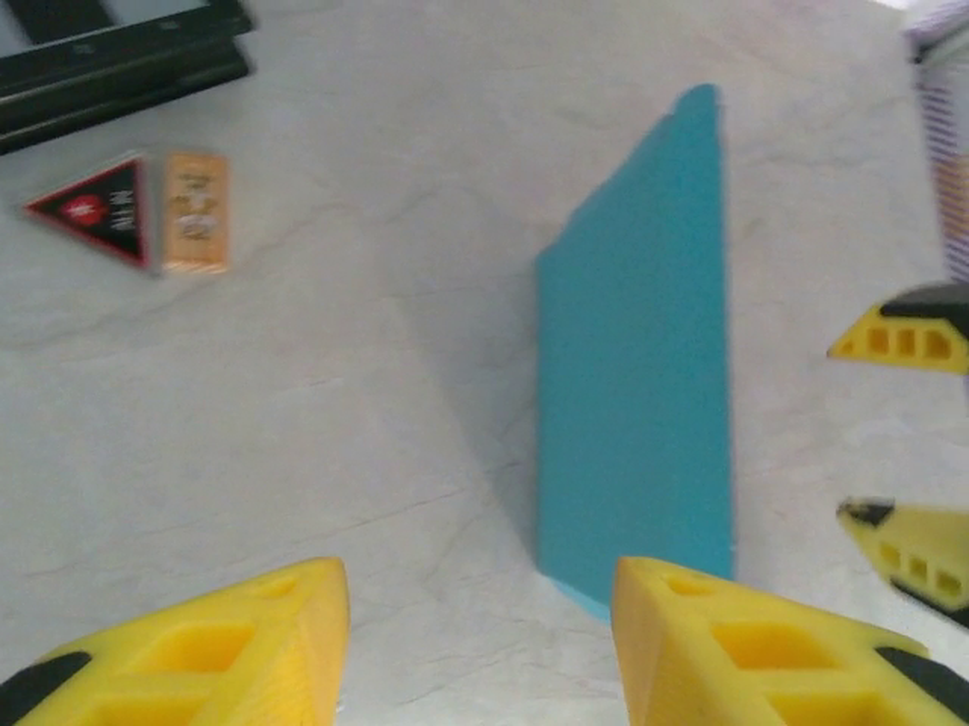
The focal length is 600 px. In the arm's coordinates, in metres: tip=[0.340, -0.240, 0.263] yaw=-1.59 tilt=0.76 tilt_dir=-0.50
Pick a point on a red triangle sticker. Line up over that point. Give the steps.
Red triangle sticker: at (106, 214)
Where the gripper would land: (292, 518)
Error right in the picture ≈ -0.098 m
Error up in the picture ≈ 0.148 m
Picture right, in the arm's axes = (cos(yaw), sin(yaw)) = (cos(-1.59), sin(-1.59)) = (-0.019, -1.000)
Picture up, in the arm's axes = (-sin(yaw), cos(yaw)) = (1.000, -0.019)
Move = error right × picture right + error up × picture up = -0.098 × (-0.019, -1.000) + 0.148 × (1.000, -0.019) = (0.150, 0.095) m
New position = tip + move = (0.340, -0.240) + (0.150, 0.095) = (0.490, -0.145) m
Length of the move = √(0.150² + 0.095²) = 0.178 m
Already lined up (within 0.02 m)? 0.178 ≥ 0.02, so no
